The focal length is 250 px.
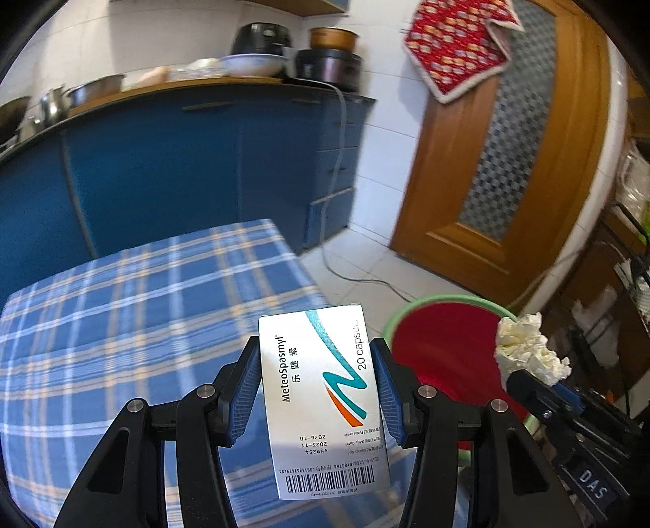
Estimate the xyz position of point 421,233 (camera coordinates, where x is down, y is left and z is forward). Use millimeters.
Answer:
(-224, -521, 1190)

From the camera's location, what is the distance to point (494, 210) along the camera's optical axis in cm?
92.1

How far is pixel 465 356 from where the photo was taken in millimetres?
378

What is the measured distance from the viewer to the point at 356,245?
54.64 inches

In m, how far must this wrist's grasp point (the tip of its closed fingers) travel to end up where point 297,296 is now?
0.152

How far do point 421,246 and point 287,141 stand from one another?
2.763 ft

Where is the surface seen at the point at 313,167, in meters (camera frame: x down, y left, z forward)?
(-0.455, 0.025, 0.965)

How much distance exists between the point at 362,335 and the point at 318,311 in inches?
0.90

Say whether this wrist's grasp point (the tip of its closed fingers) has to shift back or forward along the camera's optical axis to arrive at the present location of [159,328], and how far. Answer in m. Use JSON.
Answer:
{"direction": "forward", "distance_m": 0.091}

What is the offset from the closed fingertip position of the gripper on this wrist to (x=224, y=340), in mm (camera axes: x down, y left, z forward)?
(26, 92, 95)

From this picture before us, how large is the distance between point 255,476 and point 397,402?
0.141 meters

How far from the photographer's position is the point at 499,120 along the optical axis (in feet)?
2.263

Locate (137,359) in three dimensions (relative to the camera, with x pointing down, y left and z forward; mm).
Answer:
(80, 179, 190)

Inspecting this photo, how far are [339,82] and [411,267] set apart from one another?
3.278 ft

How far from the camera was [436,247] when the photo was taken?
1.174m

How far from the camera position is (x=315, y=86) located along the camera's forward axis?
0.830 metres

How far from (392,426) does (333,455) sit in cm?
2.7

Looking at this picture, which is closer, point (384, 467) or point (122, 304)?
point (384, 467)

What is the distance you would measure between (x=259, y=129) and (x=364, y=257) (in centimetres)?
86.2

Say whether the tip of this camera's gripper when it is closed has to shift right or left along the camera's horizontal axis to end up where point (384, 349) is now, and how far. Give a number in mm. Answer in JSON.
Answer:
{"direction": "right", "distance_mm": 29}

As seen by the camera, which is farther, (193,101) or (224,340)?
(193,101)

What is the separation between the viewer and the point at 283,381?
99 mm

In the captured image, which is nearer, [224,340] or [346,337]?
[346,337]

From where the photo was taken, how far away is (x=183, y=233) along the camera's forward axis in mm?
626

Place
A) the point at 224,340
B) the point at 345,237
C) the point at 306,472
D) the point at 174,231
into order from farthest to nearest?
the point at 345,237, the point at 174,231, the point at 224,340, the point at 306,472

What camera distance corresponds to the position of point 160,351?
0.203 meters

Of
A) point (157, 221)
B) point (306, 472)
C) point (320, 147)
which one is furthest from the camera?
point (320, 147)
